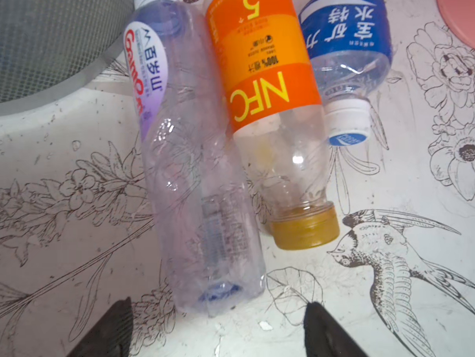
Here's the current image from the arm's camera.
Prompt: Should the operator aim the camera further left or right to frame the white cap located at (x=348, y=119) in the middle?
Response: Right.

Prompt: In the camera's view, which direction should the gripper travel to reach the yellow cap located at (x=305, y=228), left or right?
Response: Right.

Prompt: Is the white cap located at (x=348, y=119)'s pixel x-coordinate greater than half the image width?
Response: Yes.

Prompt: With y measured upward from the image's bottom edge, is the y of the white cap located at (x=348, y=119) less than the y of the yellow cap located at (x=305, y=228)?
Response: No.

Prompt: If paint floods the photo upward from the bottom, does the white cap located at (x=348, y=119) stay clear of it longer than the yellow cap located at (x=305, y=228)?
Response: Yes.

